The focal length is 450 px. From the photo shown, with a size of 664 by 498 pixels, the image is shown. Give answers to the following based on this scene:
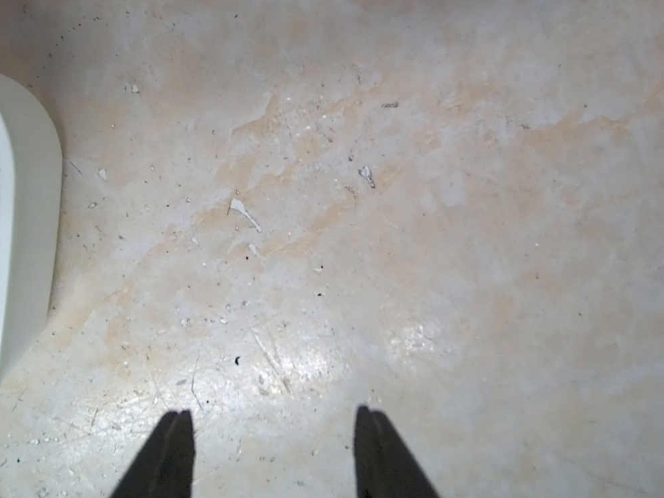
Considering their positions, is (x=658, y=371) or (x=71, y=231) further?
(x=658, y=371)

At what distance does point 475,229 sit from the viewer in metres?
0.25

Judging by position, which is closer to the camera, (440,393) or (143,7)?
(143,7)

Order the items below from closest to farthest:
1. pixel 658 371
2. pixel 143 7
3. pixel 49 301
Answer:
1. pixel 143 7
2. pixel 49 301
3. pixel 658 371

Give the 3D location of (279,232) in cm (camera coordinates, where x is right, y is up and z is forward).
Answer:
(-2.8, 0.9, 23.2)

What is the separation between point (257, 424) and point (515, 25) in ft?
0.75

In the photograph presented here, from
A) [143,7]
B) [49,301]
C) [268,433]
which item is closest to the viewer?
[143,7]

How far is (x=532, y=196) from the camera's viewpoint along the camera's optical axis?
0.807 feet

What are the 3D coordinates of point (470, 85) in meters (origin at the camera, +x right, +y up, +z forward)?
(0.066, 0.076, 0.229)

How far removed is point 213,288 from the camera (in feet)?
0.77

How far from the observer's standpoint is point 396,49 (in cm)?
22.0

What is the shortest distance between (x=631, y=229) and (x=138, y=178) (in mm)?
249

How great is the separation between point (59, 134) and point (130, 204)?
49 mm

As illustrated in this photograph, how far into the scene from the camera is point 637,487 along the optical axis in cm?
28.9

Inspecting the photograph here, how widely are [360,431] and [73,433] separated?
0.21 meters

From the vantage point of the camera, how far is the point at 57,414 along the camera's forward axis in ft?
0.78

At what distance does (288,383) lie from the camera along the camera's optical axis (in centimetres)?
25.1

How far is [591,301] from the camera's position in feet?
0.86

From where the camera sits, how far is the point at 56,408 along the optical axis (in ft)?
0.78

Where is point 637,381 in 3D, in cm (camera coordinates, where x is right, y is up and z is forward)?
(15.2, -6.0, 27.5)

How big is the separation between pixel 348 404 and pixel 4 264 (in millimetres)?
179

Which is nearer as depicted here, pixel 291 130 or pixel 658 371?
pixel 291 130

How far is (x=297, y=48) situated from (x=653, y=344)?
23.0 centimetres
